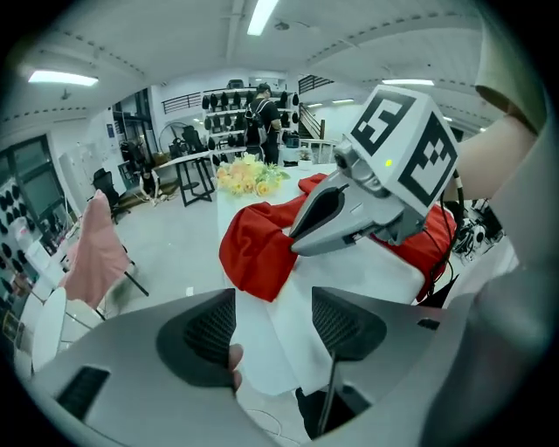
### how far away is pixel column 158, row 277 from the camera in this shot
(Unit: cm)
98.3

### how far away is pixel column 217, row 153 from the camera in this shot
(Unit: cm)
242.3

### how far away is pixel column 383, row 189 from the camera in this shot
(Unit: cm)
8.5

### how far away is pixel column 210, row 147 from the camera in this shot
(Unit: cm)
231.3

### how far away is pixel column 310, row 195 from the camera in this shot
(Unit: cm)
17.3

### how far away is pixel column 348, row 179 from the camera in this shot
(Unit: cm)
13.0

